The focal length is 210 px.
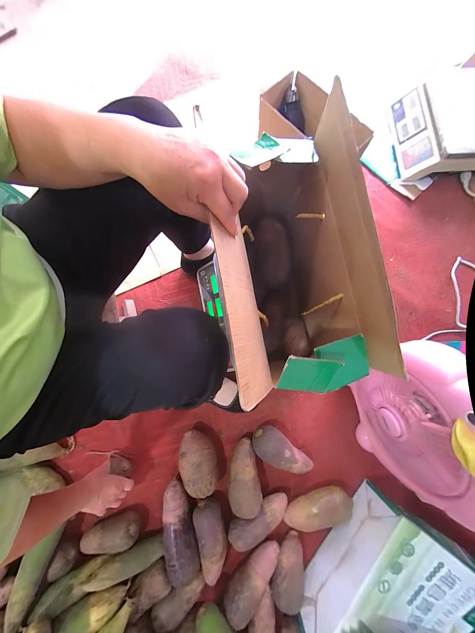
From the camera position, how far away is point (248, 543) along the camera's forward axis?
512 mm

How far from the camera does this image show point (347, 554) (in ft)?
1.63

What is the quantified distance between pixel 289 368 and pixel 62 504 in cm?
45.6

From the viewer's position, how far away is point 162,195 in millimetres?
214

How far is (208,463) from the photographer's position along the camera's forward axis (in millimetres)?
537

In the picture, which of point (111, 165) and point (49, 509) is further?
point (49, 509)

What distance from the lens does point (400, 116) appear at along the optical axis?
2.475ft

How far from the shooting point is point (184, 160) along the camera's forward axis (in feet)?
0.60

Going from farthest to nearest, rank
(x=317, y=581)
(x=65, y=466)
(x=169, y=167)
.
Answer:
(x=65, y=466) → (x=317, y=581) → (x=169, y=167)

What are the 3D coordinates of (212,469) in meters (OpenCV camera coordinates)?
(-0.063, 0.397, 0.541)

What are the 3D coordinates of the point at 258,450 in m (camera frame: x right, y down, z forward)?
(0.054, 0.346, 0.540)

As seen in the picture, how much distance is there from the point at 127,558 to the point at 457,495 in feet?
2.40

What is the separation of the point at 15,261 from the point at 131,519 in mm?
671

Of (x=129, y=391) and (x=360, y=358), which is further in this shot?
(x=360, y=358)

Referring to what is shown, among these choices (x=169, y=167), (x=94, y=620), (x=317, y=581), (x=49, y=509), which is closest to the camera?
(x=169, y=167)

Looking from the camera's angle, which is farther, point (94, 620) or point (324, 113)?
point (94, 620)

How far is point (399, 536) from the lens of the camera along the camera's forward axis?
0.45 m

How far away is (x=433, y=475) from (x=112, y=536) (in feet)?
2.43

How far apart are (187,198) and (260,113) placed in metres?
0.52

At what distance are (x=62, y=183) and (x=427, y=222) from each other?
100.9 centimetres

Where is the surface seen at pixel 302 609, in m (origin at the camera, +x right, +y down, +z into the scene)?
(0.158, 0.711, 0.506)

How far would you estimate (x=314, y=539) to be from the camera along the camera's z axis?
586mm

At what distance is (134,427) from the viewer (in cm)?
61.6
